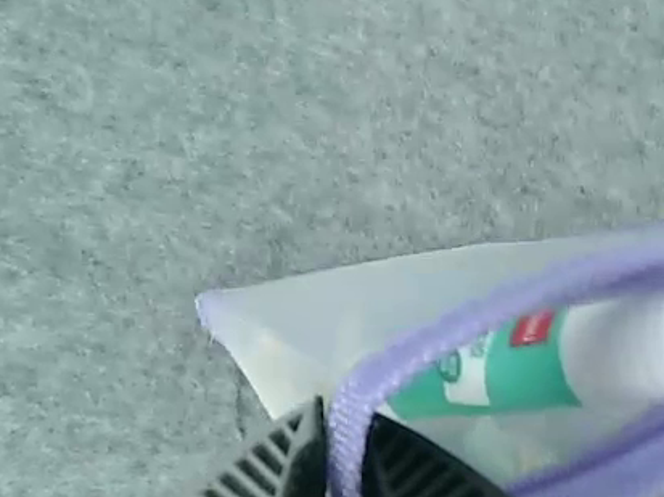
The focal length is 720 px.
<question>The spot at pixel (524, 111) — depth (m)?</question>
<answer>Approximately 0.359m.</answer>
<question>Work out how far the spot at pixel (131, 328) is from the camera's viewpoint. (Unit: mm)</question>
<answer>304mm or so.</answer>
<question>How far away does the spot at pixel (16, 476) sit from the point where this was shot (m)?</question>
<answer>Roughly 0.282m.</answer>
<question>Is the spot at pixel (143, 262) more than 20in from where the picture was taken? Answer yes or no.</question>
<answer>no</answer>
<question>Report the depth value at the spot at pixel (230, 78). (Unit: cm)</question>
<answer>Approximately 34.7cm.</answer>
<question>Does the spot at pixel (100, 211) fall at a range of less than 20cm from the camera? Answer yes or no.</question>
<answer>no</answer>
